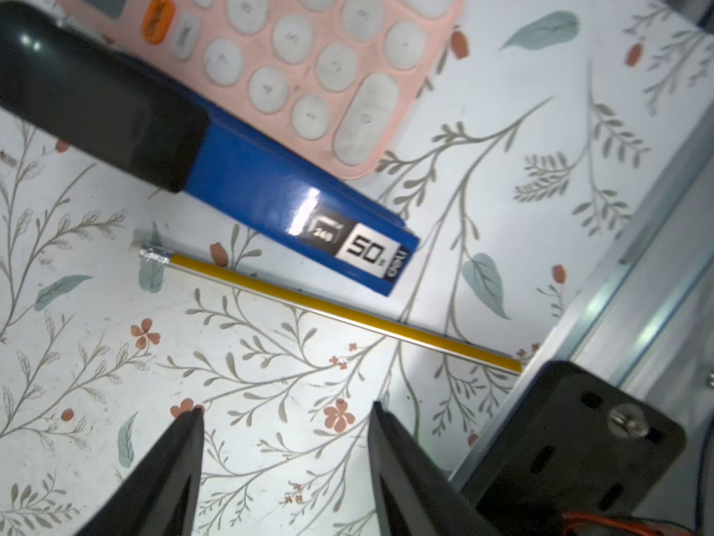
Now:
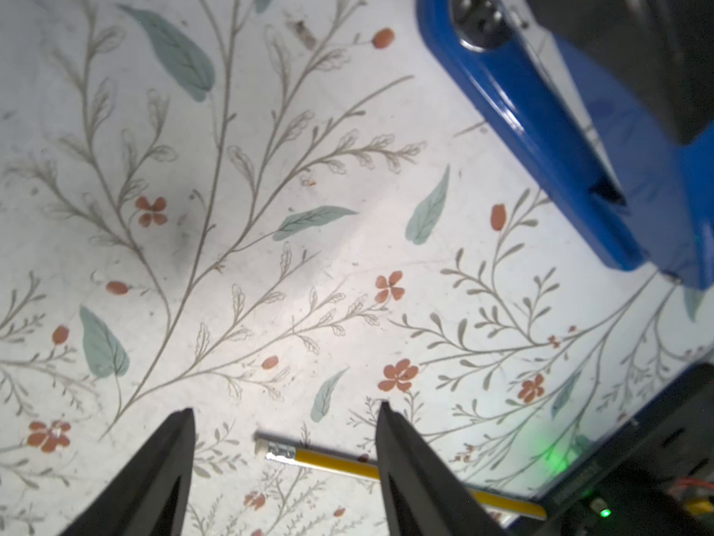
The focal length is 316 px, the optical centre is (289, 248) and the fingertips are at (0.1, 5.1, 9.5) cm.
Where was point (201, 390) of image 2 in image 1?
[20, 445]
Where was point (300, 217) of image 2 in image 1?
[49, 289]
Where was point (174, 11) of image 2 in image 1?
out of view
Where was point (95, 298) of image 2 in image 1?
out of view
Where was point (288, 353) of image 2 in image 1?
[79, 404]
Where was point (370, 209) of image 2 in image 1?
[102, 271]
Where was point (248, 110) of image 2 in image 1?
out of view
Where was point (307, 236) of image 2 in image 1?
[59, 302]
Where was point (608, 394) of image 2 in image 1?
[439, 413]
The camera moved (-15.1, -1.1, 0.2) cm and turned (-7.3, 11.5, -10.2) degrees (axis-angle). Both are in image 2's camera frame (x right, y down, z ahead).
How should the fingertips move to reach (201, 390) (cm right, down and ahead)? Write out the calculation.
In image 1: (20, 445)
Lens distortion: small
Corrected for the turn = (20, 445) rotated by (7.3, -11.5, 10.2) degrees = (-124, 368)
Parallax in x = -124 - 201 = -325 px
Pixels from centre = -124 - 289 = -413 px
Depth = (focal length * move right - pixels from centre * move ahead) / parallax = (316 * (-15.1) - (-413) * 0.2) / (-325) = (-4771.6 - (-82.6)) / (-325) = -4689 / (-325) = 14.4 cm
Right of the camera ~ -4.0 cm
Down from the camera ~ 6.0 cm
From the fingertips = (right, down, depth) - fingertips = (-4.0, 6.0, 14.4) - (0.1, 5.1, 9.5) = (-4.1, 0.9, 4.9) cm
Between the fingers? no
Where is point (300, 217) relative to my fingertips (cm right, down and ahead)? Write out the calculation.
In image 1: (49, 289)
Lens distortion: small
Corrected for the turn = (49, 289) rotated by (7.3, -11.5, 10.2) degrees = (-71, 194)
Parallax in x = -71 - 300 = -371 px
Pixels from centre = -71 - 289 = -360 px
Depth = (focal length * move right - pixels from centre * move ahead) / parallax = (316 * (-15.1) - (-360) * 0.2) / (-371) = (-4771.6 - (-72)) / (-371) = -4699.6 / (-371) = 12.7 cm
Right of the camera = (x - centre x) * depth / focal length = (300 - 289) * 12.7 / 316 = 0.4 cm
Down from the camera = (y - centre y) * depth / focal length = (217 - 248) * 12.7 / 316 = -1.2 cm
From the fingertips = (right, down, depth) - fingertips = (0.4, -1.2, 12.7) - (0.1, 5.1, 9.5) = (0.3, -6.3, 3.2) cm
Between the fingers? no
